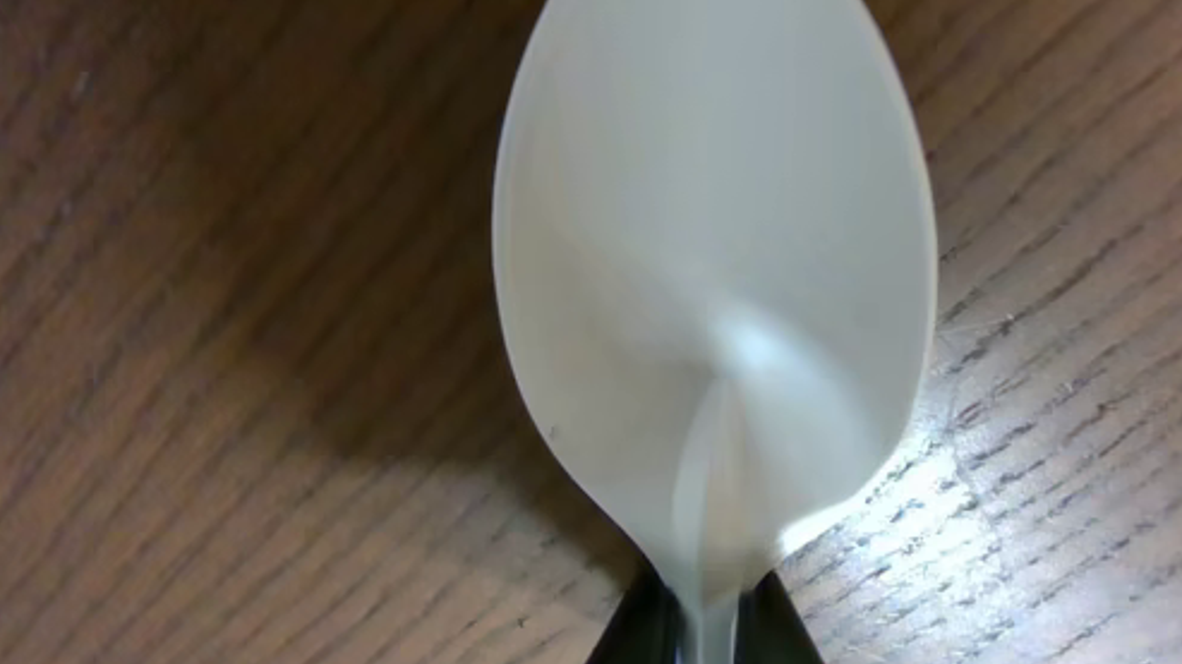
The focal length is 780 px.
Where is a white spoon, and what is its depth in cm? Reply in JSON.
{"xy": [715, 228], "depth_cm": 7.2}
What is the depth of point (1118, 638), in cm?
9.7
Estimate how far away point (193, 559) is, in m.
0.091
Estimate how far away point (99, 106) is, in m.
0.068
